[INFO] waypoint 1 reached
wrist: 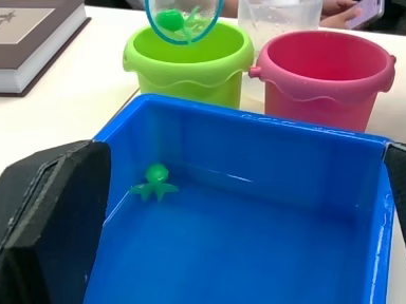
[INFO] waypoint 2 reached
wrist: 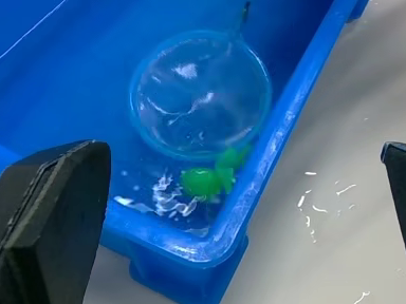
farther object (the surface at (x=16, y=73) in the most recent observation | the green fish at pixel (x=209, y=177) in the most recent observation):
the surface at (x=16, y=73) in the most recent observation
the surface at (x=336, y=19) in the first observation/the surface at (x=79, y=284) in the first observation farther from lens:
the surface at (x=336, y=19) in the first observation
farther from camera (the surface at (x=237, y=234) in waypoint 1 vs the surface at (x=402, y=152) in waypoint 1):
the surface at (x=237, y=234) in waypoint 1
